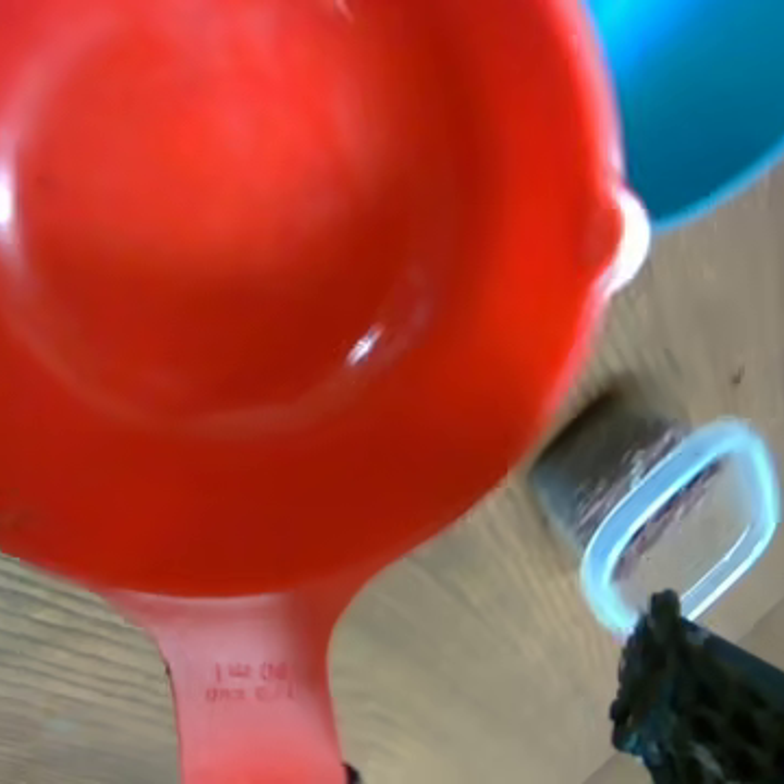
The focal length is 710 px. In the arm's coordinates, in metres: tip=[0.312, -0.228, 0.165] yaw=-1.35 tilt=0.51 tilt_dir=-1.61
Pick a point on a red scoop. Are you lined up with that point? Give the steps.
Red scoop: pixel (190, 262)
Where the gripper would land: (68, 275)
Offset right in the image ≈ 0.034 m
Offset up in the image ≈ 0.000 m
Image right, in the arm's axes = (cos(yaw), sin(yaw)) = (cos(-1.35), sin(-1.35)) = (0.219, -0.976)
Image up, in the arm's axes = (-sin(yaw), cos(yaw)) = (0.976, 0.219)
Move = offset right × image right + offset up × image up = 0.034 × (0.219, -0.976) + 0.000 × (0.976, 0.219) = (0.007, -0.033) m
Target = tip + move = (0.312, -0.228) + (0.007, -0.033) = (0.319, -0.261) m
Length of the move = √(0.007² + (-0.033)²) = 0.034 m
Lined up (within 0.02 m)? 0.034 ≥ 0.02, so no
